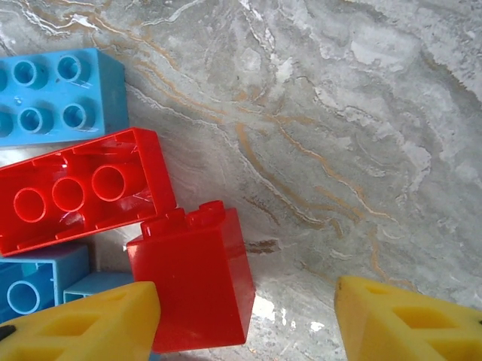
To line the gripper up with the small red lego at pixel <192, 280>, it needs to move 16 mm left.
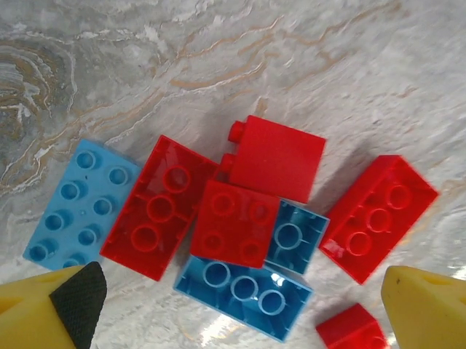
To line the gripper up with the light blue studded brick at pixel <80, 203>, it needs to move 75 mm left.
